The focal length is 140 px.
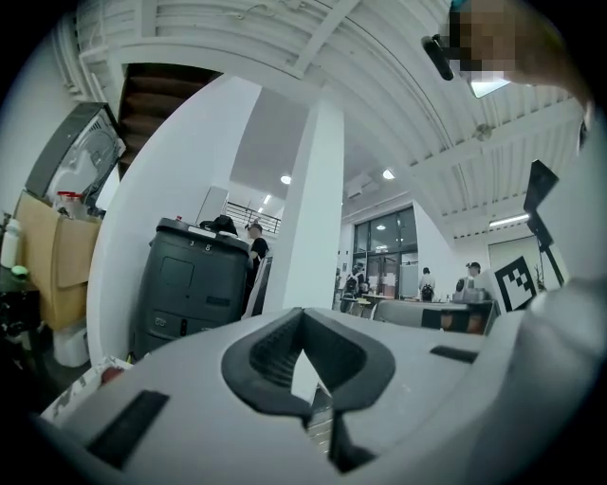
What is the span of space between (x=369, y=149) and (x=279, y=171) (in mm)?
4206

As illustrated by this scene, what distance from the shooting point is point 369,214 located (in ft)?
19.764

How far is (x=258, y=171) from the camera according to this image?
16.268ft

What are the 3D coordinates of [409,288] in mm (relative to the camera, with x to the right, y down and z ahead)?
(3661, 1685, 4152)

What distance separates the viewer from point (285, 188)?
225.61 inches

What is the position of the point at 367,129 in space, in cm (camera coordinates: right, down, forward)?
(62.1, -107.6, 111.2)

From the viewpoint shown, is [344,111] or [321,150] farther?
[344,111]

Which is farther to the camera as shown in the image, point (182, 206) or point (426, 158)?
point (426, 158)

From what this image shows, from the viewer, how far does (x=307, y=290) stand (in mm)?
487

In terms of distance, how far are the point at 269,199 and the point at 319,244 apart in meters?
6.191

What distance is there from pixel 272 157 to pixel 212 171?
131.12 inches

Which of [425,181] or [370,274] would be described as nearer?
[425,181]

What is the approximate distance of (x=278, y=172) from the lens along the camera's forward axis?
496.1cm

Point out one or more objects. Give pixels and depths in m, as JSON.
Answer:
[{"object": "dark bin", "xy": [193, 285], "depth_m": 0.546}, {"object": "white pillar", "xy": [313, 208], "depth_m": 0.561}]

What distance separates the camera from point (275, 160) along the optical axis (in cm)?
443.4

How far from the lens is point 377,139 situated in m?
1.197

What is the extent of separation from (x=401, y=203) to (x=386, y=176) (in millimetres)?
1415

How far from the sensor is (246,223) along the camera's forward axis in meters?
5.701
